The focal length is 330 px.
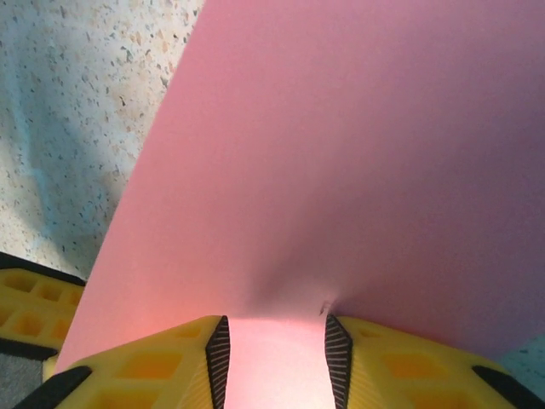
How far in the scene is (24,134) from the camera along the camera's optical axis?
158mm

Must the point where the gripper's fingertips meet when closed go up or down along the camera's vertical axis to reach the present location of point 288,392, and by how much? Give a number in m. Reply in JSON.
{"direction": "down", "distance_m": 0.025}

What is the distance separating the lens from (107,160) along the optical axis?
0.127 metres

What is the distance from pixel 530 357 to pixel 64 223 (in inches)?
7.29

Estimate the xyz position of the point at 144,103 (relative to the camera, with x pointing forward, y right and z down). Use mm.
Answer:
(106, -42, -34)

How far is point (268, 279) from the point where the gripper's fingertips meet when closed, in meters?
0.015

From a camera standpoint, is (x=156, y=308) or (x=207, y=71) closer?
(x=207, y=71)

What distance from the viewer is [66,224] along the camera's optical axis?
162 millimetres

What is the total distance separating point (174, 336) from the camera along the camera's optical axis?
0.248 feet

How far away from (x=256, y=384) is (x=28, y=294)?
0.298 feet

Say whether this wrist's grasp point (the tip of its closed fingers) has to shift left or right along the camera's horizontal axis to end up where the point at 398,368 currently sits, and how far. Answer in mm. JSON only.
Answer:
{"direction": "right", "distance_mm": 24}

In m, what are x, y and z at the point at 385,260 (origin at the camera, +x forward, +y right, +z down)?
(0.078, 0.026, 0.012)

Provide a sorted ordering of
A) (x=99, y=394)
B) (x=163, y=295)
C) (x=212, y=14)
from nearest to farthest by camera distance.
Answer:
(x=99, y=394) < (x=212, y=14) < (x=163, y=295)

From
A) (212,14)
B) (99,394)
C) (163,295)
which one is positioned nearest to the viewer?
(99,394)

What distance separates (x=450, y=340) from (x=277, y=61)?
0.249 feet

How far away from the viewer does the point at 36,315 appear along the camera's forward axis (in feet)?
0.381

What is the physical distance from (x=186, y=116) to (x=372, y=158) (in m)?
0.056

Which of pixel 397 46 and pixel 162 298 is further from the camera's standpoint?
pixel 162 298

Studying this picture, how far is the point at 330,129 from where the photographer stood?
0.076 metres

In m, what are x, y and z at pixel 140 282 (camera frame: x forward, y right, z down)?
(0.131, -0.053, 0.029)

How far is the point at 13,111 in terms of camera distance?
0.513 feet

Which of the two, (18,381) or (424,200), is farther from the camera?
(18,381)

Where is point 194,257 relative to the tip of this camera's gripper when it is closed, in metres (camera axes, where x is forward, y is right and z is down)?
(0.019, -0.028, -0.018)

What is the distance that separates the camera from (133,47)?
4.00 inches

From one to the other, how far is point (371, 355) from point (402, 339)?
11 mm

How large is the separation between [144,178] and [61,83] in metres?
0.055

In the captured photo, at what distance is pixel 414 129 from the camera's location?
0.067 meters
